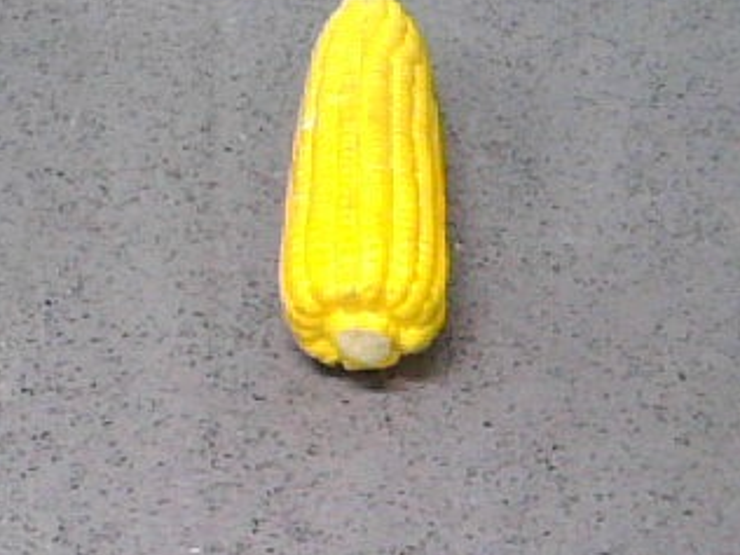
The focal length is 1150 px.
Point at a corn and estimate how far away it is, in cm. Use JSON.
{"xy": [366, 204], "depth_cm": 34.7}
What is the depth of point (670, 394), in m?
0.36
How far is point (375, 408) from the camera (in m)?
0.36
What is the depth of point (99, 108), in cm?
43.9
